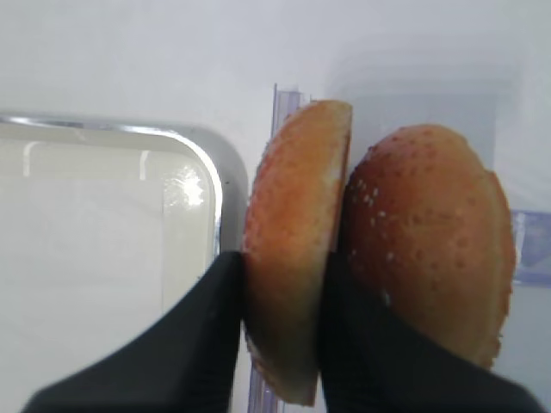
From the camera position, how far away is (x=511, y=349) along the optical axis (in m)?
0.202

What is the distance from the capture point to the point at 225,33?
0.653ft

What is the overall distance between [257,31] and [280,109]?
3.8 cm

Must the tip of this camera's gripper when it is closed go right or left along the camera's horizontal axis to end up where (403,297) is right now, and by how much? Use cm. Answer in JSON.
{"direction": "right", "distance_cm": 3.4}

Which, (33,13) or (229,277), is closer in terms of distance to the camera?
(229,277)

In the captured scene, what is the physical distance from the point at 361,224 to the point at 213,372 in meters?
0.069

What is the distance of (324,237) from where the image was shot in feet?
0.347

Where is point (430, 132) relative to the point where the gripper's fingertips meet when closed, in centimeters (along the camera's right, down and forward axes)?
(4.7, -4.4, 0.6)

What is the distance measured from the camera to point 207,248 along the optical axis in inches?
8.23

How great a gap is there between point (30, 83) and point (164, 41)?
6.9 centimetres

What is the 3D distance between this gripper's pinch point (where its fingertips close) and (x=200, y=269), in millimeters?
97

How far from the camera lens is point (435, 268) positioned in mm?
108

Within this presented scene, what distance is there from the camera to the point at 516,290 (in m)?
0.199

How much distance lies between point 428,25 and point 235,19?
88mm

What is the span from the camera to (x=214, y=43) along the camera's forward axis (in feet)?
0.656

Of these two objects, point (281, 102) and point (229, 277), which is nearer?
point (229, 277)

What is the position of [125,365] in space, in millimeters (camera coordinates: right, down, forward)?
(-24, 27, 65)

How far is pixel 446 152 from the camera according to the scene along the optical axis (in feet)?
0.392

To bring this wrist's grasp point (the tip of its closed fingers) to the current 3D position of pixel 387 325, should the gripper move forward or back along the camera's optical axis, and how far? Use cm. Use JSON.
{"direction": "back", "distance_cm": 4.3}

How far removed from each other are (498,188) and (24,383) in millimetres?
242

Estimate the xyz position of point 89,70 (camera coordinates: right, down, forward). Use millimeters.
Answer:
(-91, -60, 205)

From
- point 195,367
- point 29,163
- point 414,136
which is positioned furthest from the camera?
point 29,163

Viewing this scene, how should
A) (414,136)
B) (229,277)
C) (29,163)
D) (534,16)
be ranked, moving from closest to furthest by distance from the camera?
(229,277), (414,136), (534,16), (29,163)

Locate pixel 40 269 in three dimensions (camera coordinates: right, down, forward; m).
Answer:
(-0.120, 0.039, 0.215)

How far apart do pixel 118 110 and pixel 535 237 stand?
206 mm

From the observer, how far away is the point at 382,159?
0.440 feet
